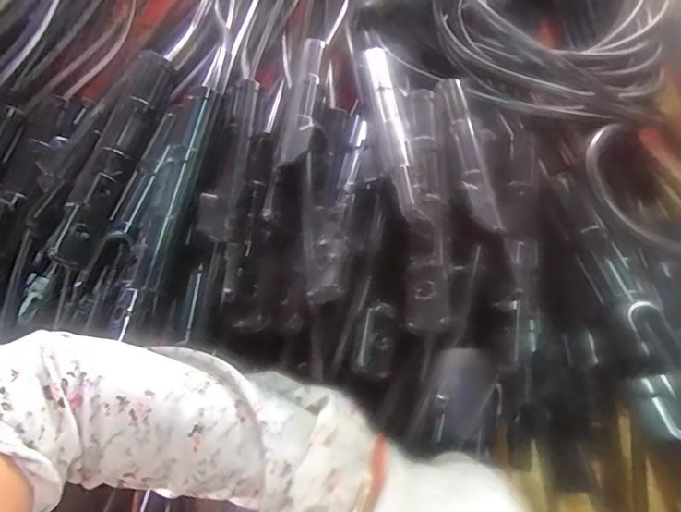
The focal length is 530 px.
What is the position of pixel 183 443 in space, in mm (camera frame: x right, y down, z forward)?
(-84, 99, 284)

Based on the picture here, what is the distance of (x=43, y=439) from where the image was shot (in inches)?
10.12

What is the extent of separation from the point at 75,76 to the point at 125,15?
0.12m

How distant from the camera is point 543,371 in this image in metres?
0.36

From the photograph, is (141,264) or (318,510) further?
(141,264)

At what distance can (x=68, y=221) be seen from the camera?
0.37 metres

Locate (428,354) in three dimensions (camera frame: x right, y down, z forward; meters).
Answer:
(0.055, 0.062, 0.336)

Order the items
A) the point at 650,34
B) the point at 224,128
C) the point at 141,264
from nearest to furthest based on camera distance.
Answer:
the point at 141,264, the point at 224,128, the point at 650,34

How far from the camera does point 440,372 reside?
33.4 cm

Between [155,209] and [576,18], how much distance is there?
1.622 feet

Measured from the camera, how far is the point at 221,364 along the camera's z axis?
0.32m

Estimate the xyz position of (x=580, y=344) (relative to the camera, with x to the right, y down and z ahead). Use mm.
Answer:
(170, 62, 379)

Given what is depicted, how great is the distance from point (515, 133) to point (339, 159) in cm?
14.9

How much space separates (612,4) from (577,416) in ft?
1.50

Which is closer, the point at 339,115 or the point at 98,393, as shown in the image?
the point at 98,393

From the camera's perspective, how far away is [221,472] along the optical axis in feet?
0.95

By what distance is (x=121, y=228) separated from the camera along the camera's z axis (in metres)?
0.37

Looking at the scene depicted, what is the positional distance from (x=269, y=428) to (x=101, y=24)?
531 millimetres

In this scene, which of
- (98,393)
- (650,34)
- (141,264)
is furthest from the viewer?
(650,34)

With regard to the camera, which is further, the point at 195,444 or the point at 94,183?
the point at 94,183

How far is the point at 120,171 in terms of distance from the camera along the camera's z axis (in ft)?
1.30

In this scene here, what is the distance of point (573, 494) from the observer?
375 millimetres

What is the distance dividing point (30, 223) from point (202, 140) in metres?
0.14
